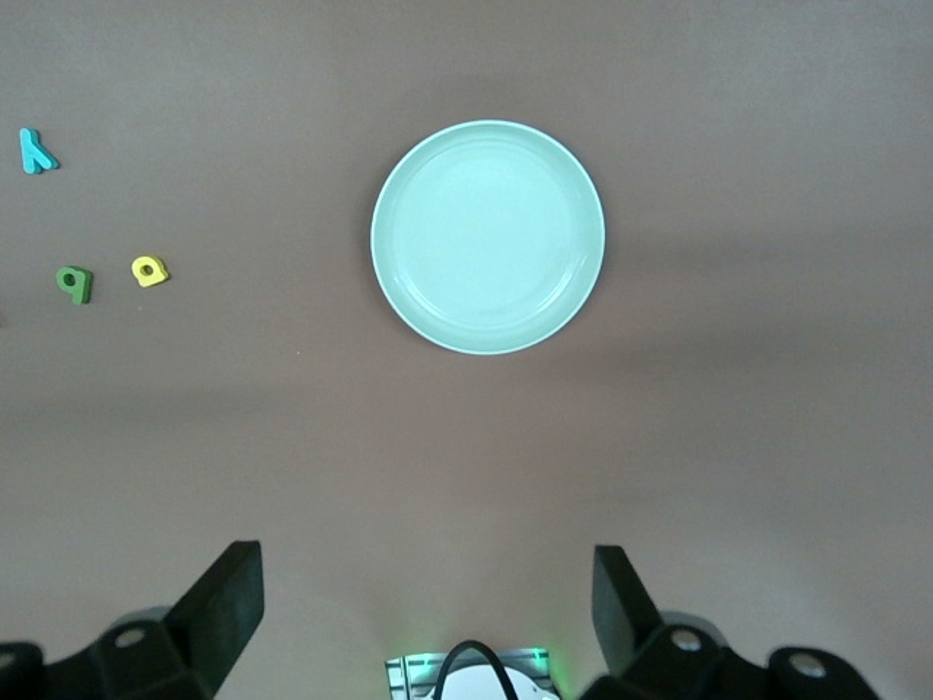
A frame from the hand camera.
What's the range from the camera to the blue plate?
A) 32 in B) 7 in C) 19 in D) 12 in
C) 19 in
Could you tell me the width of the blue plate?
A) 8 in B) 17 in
A) 8 in
